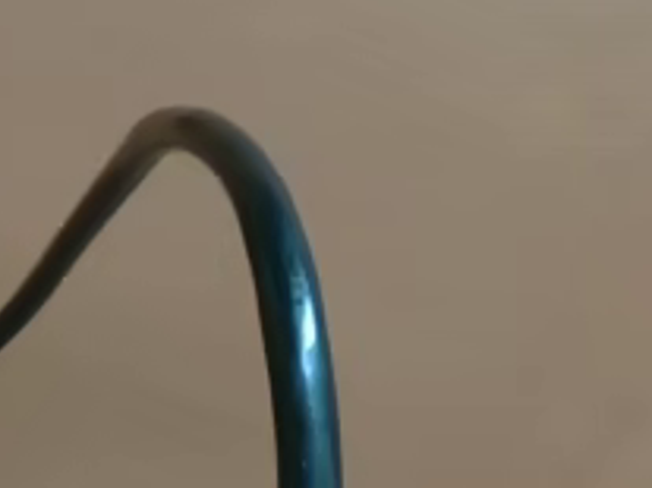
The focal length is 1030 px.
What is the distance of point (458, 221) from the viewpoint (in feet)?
1.51

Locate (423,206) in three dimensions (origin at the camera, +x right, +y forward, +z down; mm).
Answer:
(43, 457, -16)

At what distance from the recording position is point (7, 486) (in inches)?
22.31

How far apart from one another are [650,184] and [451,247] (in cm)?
9.0

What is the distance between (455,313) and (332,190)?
88 mm

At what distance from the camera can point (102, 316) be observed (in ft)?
1.64

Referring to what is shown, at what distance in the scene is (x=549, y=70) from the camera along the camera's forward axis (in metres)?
0.42

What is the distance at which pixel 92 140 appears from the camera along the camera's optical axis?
17.63 inches

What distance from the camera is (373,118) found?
435 mm

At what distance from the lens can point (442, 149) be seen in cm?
44.2

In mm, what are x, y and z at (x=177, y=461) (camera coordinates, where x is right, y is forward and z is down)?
(-81, 550, 119)

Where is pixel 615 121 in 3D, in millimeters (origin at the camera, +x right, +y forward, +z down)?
(119, 429, -50)

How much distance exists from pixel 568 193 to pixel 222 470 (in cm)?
24.1

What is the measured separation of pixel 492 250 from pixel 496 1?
11.6cm

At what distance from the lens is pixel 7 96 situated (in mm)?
439

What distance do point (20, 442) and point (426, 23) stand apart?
314 mm

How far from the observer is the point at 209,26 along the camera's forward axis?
41.7 centimetres
